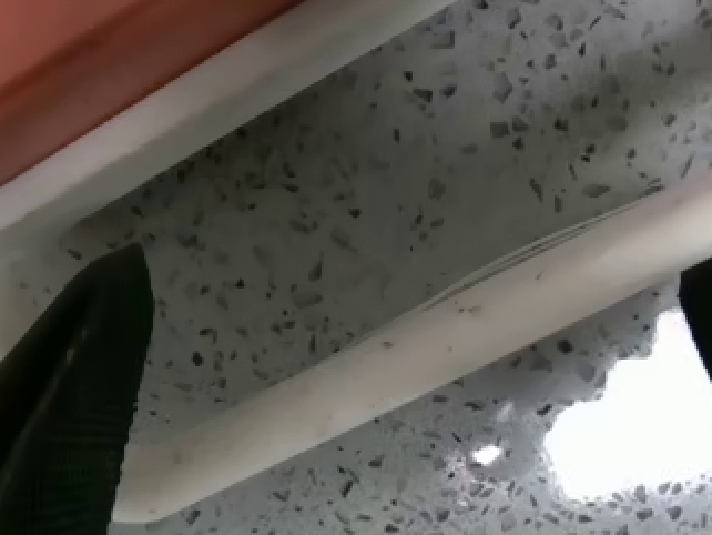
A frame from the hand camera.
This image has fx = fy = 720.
the point at (517, 254) distance from viewpoint (cm) ... 14.4
camera distance difference the point at (635, 462) vs the point at (52, 320) (cm) ... 5.6
direct distance the point at (52, 320)–the point at (415, 331) (cm) ... 5.0
the point at (415, 331)-to-point at (599, 169) depth gap (cm) ... 3.5
viewer distance to the point at (256, 265) (cm) ... 15.0
camera-to-point at (316, 149) distance (cm) ... 14.4
line length the point at (599, 169) to the point at (256, 265) (cm) ... 7.1
